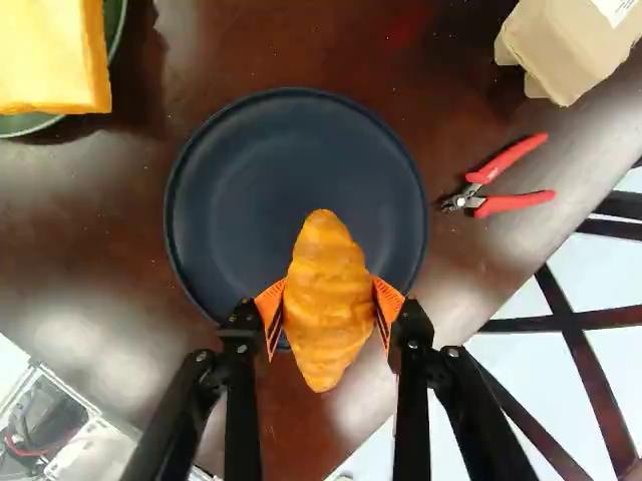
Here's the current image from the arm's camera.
Give the croissant's coordinates in the camera frame, in inches, with axes x right, y up, z backward.

(0.0, -1.5, -6.0)

